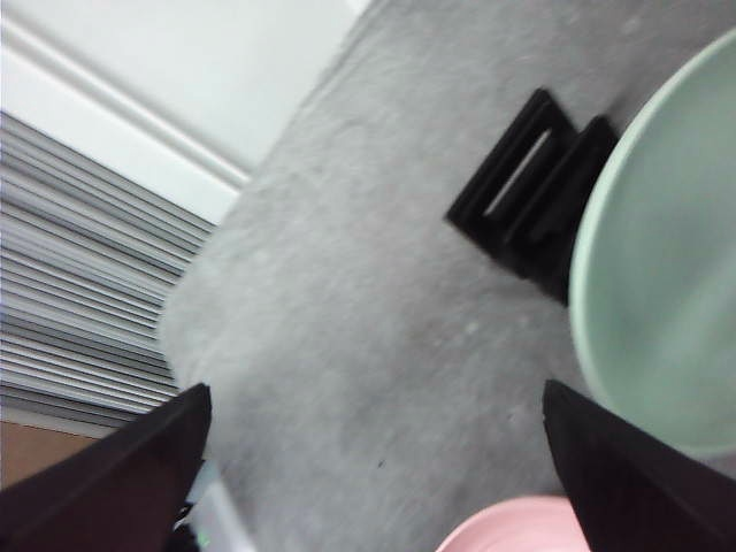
Counting only the direction the gripper points, the green plate at (652, 273) is ahead of the jaw tips by 117mm.
Laterally, the green plate at (652, 273) lies away from the gripper tips by 125mm right.
Aligning the fingers with the pink plate at (530, 523), as seen in the wrist camera, takes a vertical move of 190mm down.
Relative to the jaws, the side-to-side position of the pink plate at (530, 523) is 95mm right.
